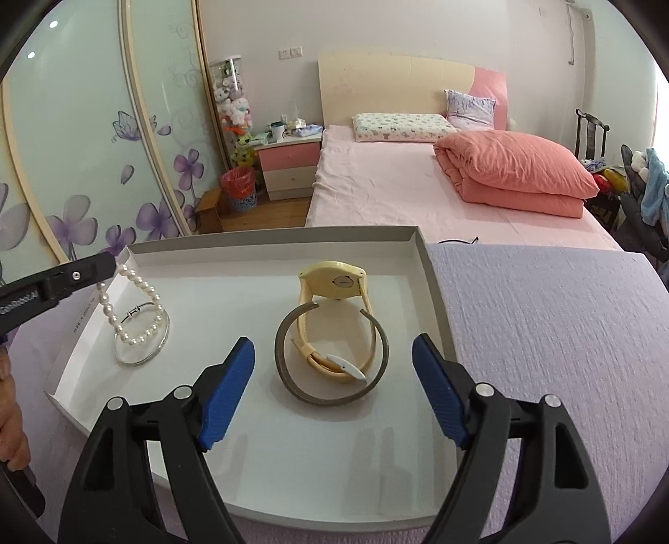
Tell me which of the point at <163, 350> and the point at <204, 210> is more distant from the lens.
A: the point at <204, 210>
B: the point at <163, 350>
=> A
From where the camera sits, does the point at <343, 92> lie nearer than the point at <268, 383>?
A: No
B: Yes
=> A
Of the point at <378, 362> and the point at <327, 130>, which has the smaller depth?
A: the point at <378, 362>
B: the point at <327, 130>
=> A
